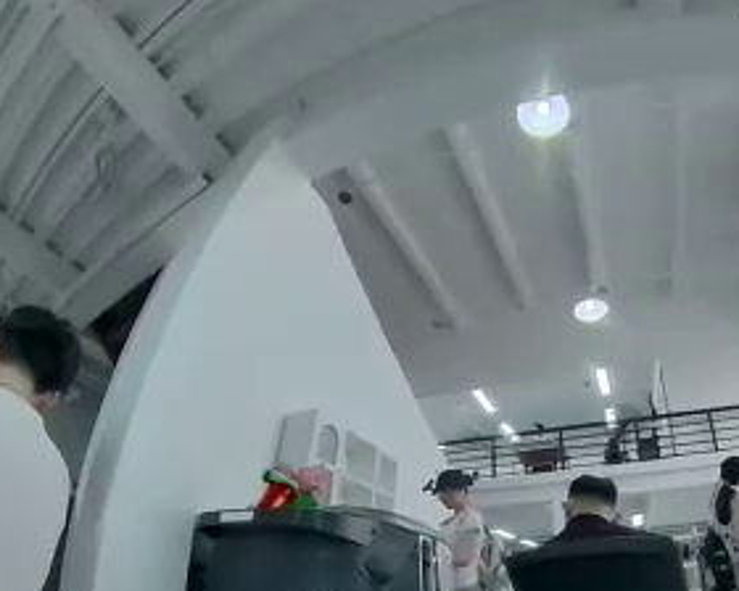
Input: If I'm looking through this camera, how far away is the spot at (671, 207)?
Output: 525.3 centimeters
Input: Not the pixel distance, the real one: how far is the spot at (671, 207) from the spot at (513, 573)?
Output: 649.9 centimeters
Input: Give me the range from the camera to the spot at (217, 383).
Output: 131.4 centimeters
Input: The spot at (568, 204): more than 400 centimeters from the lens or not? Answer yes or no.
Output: yes
